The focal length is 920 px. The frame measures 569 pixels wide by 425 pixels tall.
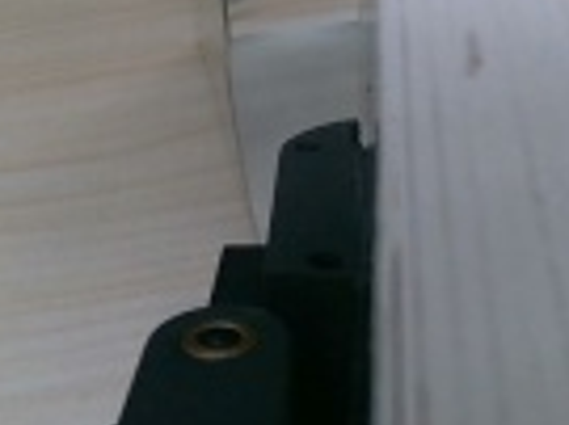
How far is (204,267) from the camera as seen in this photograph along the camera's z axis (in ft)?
0.851

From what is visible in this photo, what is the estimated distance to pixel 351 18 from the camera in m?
0.322

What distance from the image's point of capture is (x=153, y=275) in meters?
0.258

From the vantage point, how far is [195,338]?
8.7 centimetres

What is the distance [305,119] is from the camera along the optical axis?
0.958ft

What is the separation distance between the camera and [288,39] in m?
0.317

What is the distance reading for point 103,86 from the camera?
306mm

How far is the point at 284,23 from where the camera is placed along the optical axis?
0.322 metres

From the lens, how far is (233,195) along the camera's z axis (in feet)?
0.902
